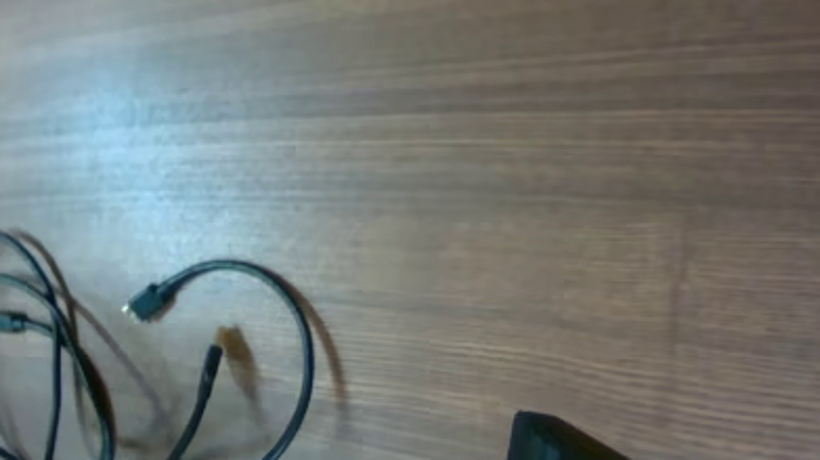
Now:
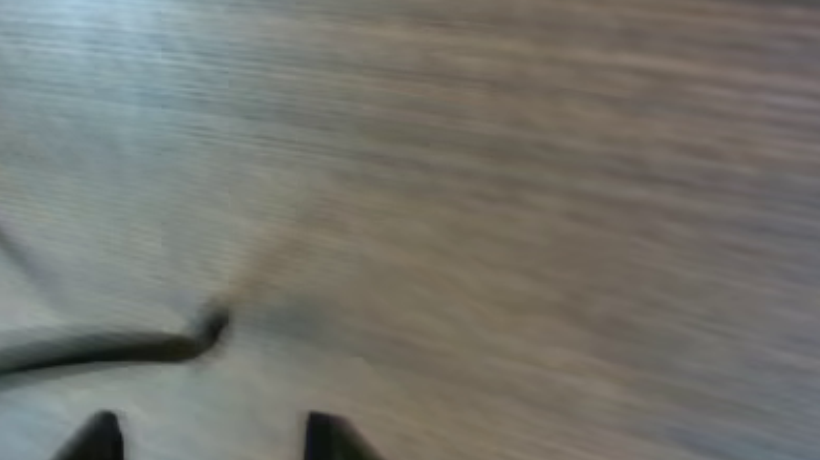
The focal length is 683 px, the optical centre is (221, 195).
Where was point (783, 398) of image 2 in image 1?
[355, 267]
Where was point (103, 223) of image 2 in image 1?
[98, 251]
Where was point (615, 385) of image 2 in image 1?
[300, 278]
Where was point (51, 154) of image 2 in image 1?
[75, 222]
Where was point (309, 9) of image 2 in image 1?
[171, 142]
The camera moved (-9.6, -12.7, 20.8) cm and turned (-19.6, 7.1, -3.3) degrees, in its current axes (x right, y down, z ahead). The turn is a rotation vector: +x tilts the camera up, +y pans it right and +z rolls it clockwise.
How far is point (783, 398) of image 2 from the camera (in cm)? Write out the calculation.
In image 1: (355, 267)
Lens distortion: small
With the camera's turn undone = (355, 267) rotated by (19.6, -7.1, 3.3) degrees = (272, 36)
Shift in x = 272 - 783 = -511 px
Pixels from centre = 272 - 221 = 51 px
Depth = (focal length * move right - pixels from centre * move ahead) / shift = (683 * (-9.6) - 51 * 20.8) / (-511) = (-6556.8 - 1060.8) / (-511) = -7617.6 / (-511) = 14.9 cm
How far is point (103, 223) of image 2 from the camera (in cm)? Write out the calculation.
In image 1: (98, 251)
Lens distortion: small
With the camera's turn undone = (98, 251) rotated by (19.6, -7.1, 3.3) degrees = (5, 0)
Shift in y = 0 - 223 = -223 px
Pixels from centre = 0 - 195 = -195 px
Depth = (focal length * move down - pixels from centre * move ahead) / shift = (683 * (-12.7) - (-195) * 20.8) / (-223) = (-8674.1 - (-4056)) / (-223) = -4618.1 / (-223) = 20.7 cm
